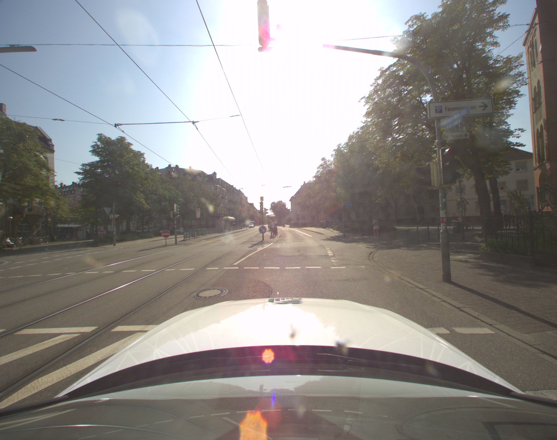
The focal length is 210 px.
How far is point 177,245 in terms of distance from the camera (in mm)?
16707

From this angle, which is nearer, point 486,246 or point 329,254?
point 486,246

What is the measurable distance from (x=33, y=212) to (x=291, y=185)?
42054 millimetres

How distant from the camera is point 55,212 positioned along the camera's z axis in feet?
103

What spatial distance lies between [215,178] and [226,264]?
68.3m

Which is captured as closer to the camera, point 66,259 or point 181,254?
point 181,254

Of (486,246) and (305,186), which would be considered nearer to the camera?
(486,246)

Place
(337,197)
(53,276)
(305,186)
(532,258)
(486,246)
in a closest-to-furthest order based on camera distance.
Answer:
(532,258), (486,246), (53,276), (337,197), (305,186)

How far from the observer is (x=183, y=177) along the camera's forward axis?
46864 mm

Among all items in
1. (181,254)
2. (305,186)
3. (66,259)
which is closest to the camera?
(181,254)

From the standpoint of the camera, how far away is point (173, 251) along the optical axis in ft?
41.3

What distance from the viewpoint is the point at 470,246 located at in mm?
9044

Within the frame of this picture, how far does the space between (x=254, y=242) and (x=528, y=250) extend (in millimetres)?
14019

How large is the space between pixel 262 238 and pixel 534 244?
14.0 m

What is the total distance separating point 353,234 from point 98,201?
30.7 meters

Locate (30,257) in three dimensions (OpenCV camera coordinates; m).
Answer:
(-16.54, 2.52, 13.68)

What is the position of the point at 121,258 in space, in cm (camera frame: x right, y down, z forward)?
(-826, 201, 1067)

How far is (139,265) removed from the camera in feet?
27.7

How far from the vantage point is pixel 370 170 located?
2088 centimetres

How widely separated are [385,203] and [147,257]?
5407 centimetres

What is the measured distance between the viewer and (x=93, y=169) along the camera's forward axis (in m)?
24.7

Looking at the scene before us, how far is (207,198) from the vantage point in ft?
158

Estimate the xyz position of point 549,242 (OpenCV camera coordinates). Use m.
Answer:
(7.60, 0.67, 5.94)
